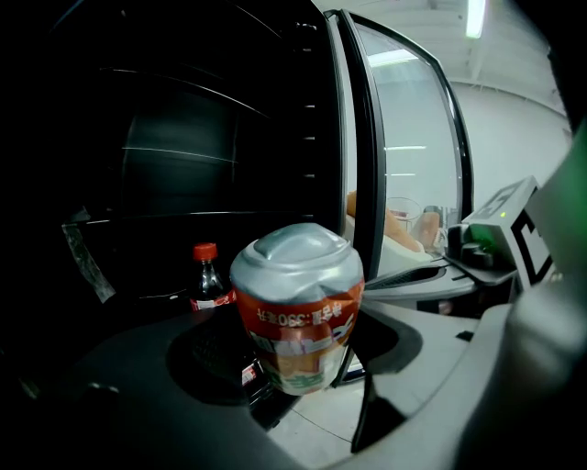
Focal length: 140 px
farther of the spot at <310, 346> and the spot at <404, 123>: the spot at <404, 123>
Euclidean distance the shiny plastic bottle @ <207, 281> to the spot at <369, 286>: 19 cm
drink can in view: yes
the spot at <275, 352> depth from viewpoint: 7 cm
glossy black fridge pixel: <183, 174>
